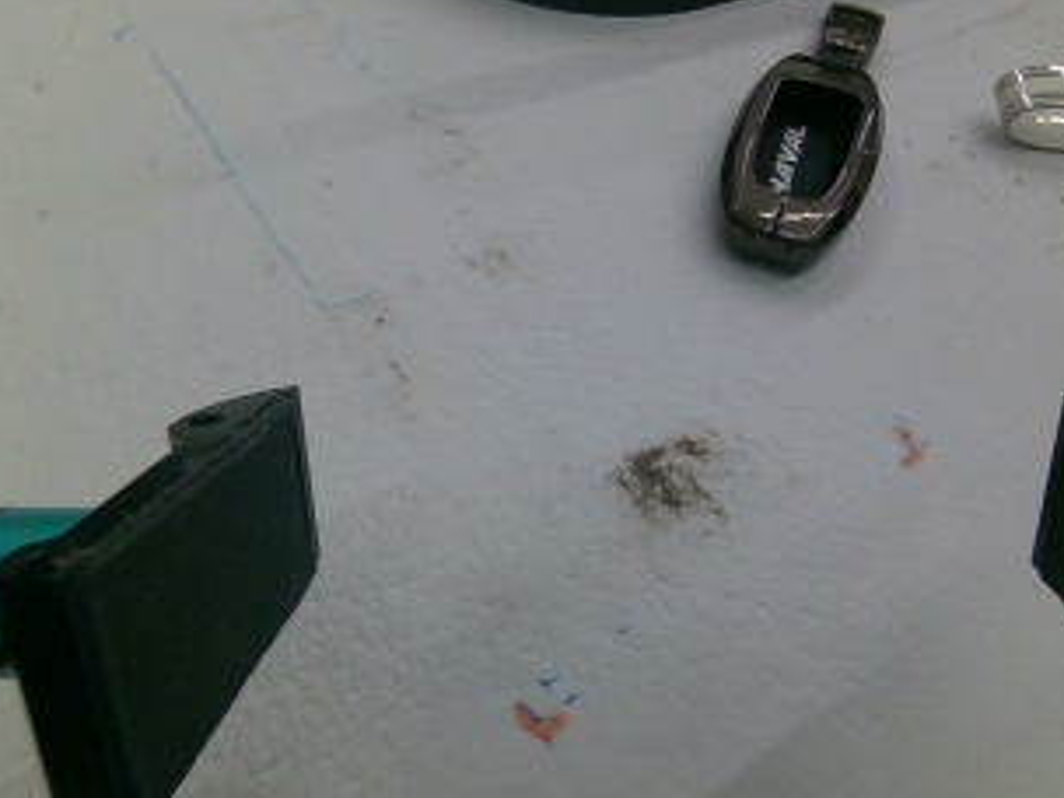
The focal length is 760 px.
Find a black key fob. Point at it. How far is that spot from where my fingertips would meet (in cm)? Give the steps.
Where the fingertips would meet: at (663, 428), depth ≈ 11.4 cm
Black key fob: at (806, 131), depth ≈ 22.4 cm
Ahead = object depth - fingertip depth = 22.4 - 11.4 = 11.0 cm
Right of the fingertips ≈ 5.2 cm
Down from the fingertips ≈ -8.0 cm
Straight-line distance = √(ahead² + right² + down²) = √(11.0² + 5.2² + (-8.0)²) = 14.6 cm
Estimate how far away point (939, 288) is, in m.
0.204
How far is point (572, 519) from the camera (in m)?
0.153
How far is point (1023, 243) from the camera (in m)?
0.220
